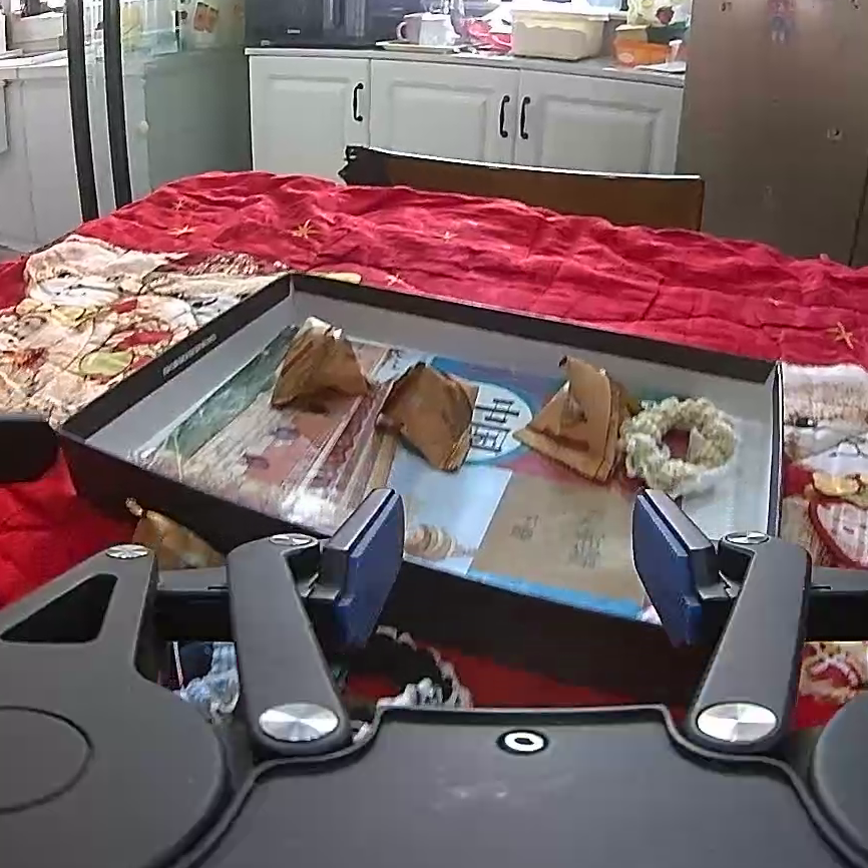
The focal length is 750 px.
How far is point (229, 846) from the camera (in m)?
0.040
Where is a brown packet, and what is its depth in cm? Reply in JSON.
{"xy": [572, 432], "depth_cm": 36.8}
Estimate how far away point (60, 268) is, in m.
0.570
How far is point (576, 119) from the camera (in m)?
1.892
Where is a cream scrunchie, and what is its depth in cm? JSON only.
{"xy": [712, 441], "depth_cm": 37.0}
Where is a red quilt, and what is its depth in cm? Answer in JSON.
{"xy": [767, 305], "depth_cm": 57.7}
